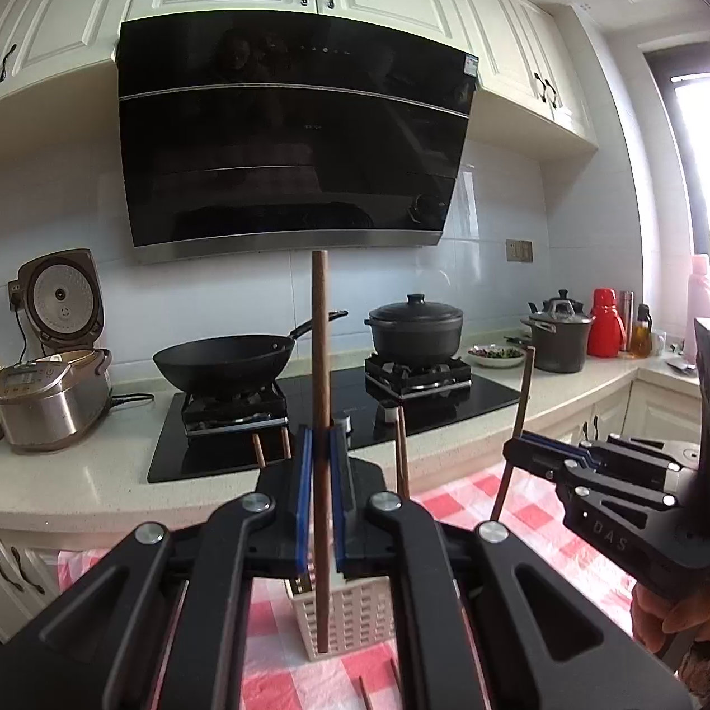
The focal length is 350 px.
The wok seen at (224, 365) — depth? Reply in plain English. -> Roughly 58.5 cm.
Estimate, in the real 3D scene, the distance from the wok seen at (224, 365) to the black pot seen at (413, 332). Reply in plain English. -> It's about 40.6 cm.
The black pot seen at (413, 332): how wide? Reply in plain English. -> About 22.5 cm, judging by the image.
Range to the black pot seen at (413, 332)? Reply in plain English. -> Somewhere near 73.9 cm.
